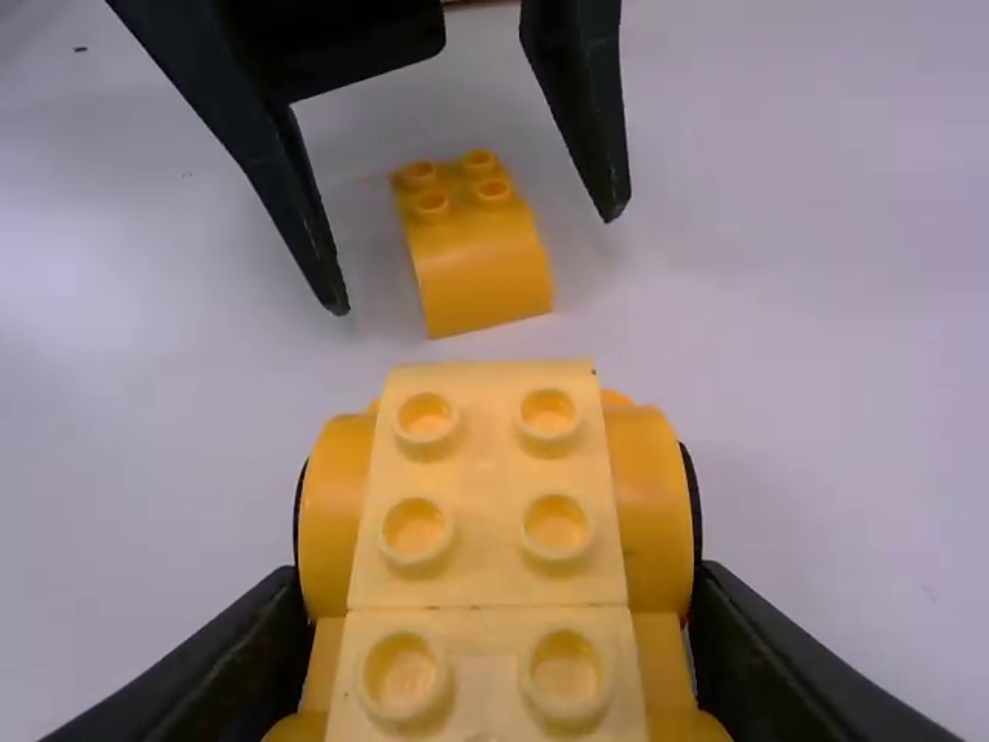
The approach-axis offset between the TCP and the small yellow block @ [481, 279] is 8 centimeters.
